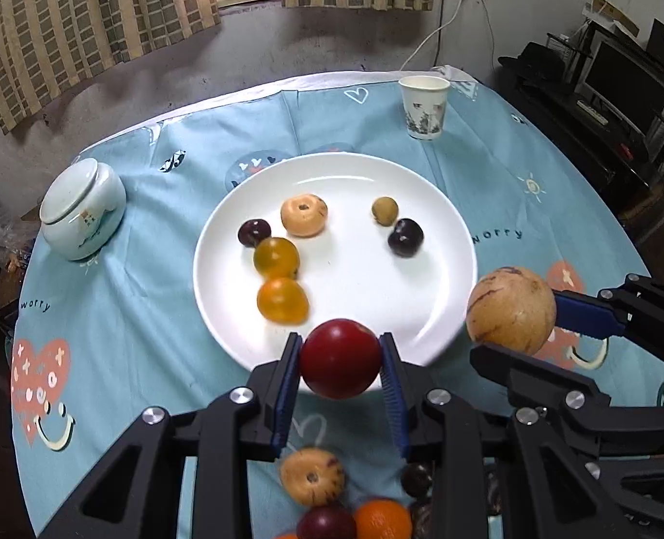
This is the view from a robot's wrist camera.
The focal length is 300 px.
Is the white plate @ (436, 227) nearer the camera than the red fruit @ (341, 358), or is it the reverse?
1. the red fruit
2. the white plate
1
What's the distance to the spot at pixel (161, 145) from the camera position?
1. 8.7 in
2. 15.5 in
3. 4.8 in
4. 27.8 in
2
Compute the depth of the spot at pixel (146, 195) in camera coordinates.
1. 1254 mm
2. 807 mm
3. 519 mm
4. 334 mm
4
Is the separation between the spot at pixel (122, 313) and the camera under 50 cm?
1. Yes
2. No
1
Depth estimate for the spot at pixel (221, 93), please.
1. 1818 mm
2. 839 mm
2
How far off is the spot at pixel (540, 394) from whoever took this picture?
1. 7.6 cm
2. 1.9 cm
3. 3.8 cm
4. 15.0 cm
1
